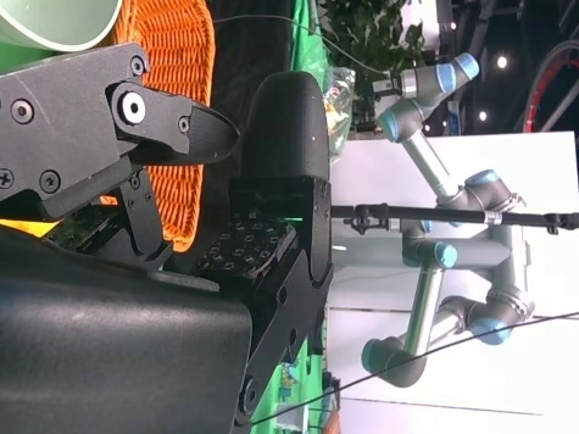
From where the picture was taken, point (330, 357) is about 1.7 m away.
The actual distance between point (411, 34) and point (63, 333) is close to 4.1 m.
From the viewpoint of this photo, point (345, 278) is 1.7 m away.
